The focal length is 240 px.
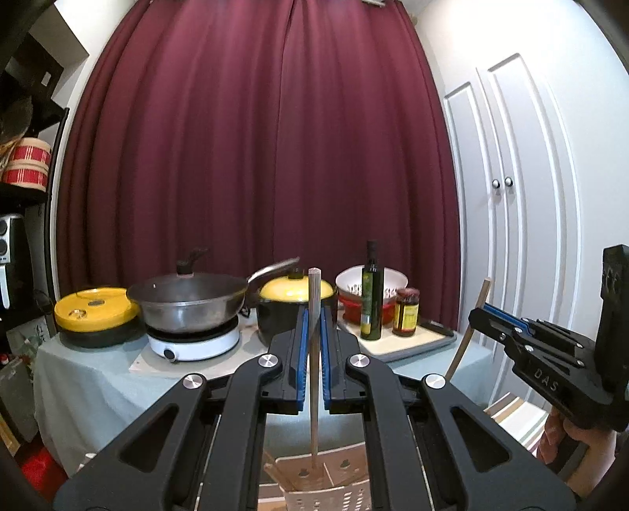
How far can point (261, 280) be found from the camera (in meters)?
0.710

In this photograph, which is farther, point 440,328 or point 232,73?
point 232,73

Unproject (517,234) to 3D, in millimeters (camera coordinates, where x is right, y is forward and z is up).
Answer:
(771, 688, 78)

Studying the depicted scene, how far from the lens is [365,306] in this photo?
23.82 inches

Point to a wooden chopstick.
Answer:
(466, 338)

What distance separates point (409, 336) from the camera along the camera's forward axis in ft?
1.994

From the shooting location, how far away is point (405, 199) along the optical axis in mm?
986

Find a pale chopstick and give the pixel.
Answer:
(313, 413)

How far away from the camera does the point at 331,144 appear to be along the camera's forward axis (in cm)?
90.8

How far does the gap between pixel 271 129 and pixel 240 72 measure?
0.334 metres

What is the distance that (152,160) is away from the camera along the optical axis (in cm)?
73.1

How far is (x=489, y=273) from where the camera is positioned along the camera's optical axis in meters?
0.839

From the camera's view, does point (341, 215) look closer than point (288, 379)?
No

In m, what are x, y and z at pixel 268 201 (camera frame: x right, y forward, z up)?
(-0.178, 0.898, 0.200)

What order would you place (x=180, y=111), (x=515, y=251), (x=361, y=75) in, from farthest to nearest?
1. (x=361, y=75)
2. (x=180, y=111)
3. (x=515, y=251)

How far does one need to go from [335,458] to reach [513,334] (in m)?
0.267

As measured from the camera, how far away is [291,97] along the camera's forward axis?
0.823 meters

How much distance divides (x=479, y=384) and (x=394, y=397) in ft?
2.316

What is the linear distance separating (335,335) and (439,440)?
0.209 ft

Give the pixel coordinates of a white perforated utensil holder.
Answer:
(334,495)
